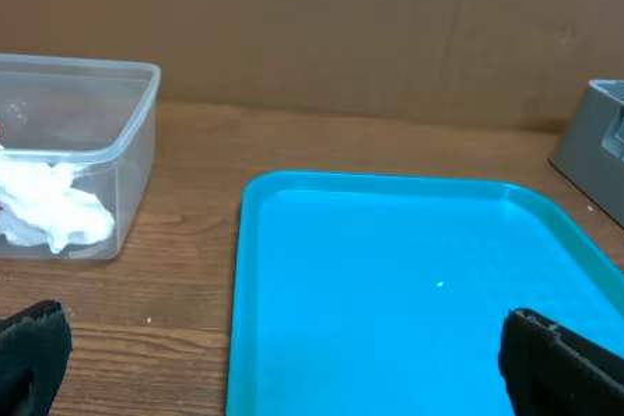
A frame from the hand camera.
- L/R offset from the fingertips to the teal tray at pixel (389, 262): 83 mm to the right
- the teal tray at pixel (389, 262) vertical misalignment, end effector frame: 158 mm down
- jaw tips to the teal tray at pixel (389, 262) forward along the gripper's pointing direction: 223 mm
